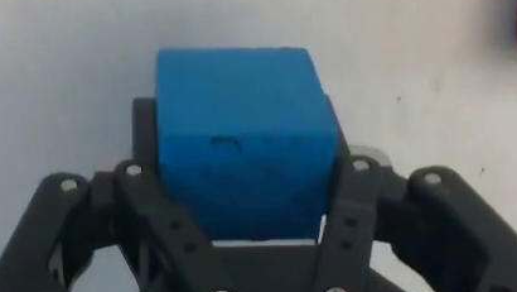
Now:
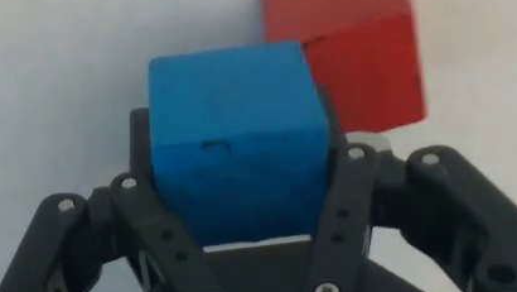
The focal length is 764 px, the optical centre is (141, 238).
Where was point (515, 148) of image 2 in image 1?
out of view
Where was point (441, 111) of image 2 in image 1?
out of view
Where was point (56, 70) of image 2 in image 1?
out of view
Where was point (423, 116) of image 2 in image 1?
out of view
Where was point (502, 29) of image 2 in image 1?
out of view
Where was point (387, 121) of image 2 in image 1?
out of view
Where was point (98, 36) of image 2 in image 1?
out of view
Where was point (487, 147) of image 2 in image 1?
out of view
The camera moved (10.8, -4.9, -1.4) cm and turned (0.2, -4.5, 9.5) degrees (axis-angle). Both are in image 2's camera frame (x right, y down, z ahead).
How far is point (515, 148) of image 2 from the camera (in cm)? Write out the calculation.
Same point in image 1: out of view, so can't triangulate
Estimated depth ≈ 35.3 cm
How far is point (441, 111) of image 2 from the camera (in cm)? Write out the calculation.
Same point in image 1: out of view, so can't triangulate
Estimated depth ≈ 34.1 cm
